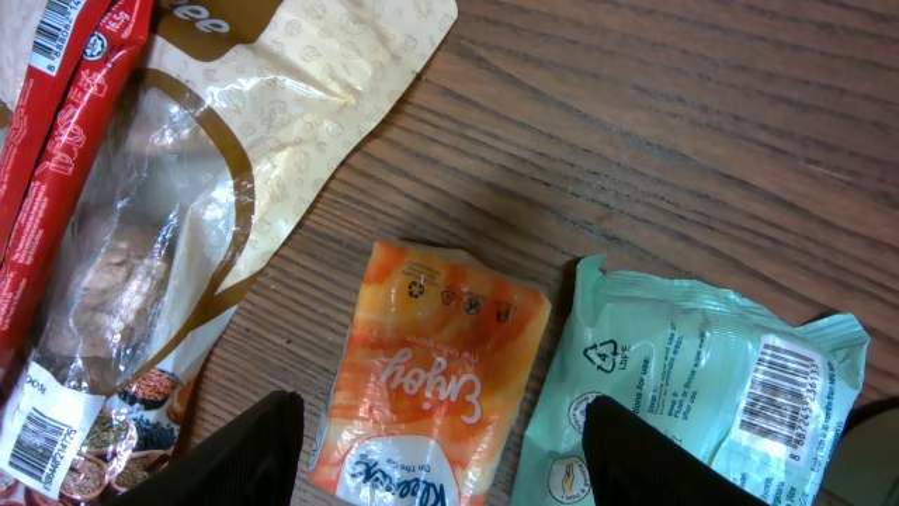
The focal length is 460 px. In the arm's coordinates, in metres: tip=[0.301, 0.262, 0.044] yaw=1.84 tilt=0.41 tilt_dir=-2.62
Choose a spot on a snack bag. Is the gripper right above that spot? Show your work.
Snack bag: pixel (447, 318)
Spot straight below the gripper: (456, 376)
Gap right in the image ≈ -0.003 m
Gap up in the image ≈ 0.015 m
Image right, in the arm's axes = (cos(yaw), sin(yaw)) = (cos(1.84), sin(1.84)) = (-0.266, 0.964)
Image up, in the arm's axes = (-sin(yaw), cos(yaw)) = (-0.964, -0.266)
Move = gap right × image right + gap up × image up = -0.003 × (-0.266, 0.964) + 0.015 × (-0.964, -0.266) = (-0.014, -0.007) m
Target = tip + move = (0.301, 0.262) + (-0.014, -0.007) = (0.287, 0.255) m
Length of the move = √((-0.014)² + (-0.007)²) = 0.016 m
Lined up (within 0.02 m)? 0.016 < 0.02, so yes
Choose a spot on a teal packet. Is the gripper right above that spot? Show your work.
Teal packet: pixel (740, 381)
Spot straight below the gripper: (456, 376)
Gap right in the image ≈ 0.074 m
Gap up in the image ≈ -0.001 m
Image right, in the arm's axes = (cos(yaw), sin(yaw)) = (cos(1.84), sin(1.84)) = (-0.266, 0.964)
Image up, in the arm's axes = (-sin(yaw), cos(yaw)) = (-0.964, -0.266)
Move = gap right × image right + gap up × image up = 0.074 × (-0.266, 0.964) + (-0.001) × (-0.964, -0.266) = (-0.019, 0.072) m
Target = tip + move = (0.301, 0.262) + (-0.019, 0.072) = (0.282, 0.334) m
Length of the move = √((-0.019)² + 0.072²) = 0.074 m
Lined up (within 0.02 m)? 0.074 ≥ 0.02, so no
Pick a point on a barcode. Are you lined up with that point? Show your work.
Barcode: pixel (781, 394)
Spot straight below the gripper: (456, 376)
Gap right in the image ≈ 0.084 m
Gap up in the image ≈ -0.003 m
Image right, in the arm's axes = (cos(yaw), sin(yaw)) = (cos(1.84), sin(1.84)) = (-0.266, 0.964)
Image up, in the arm's axes = (-sin(yaw), cos(yaw)) = (-0.964, -0.266)
Move = gap right × image right + gap up × image up = 0.084 × (-0.266, 0.964) + (-0.003) × (-0.964, -0.266) = (-0.019, 0.082) m
Target = tip + move = (0.301, 0.262) + (-0.019, 0.082) = (0.282, 0.344) m
Length of the move = √((-0.019)² + 0.082²) = 0.084 m
Lined up (within 0.02 m)? 0.084 ≥ 0.02, so no
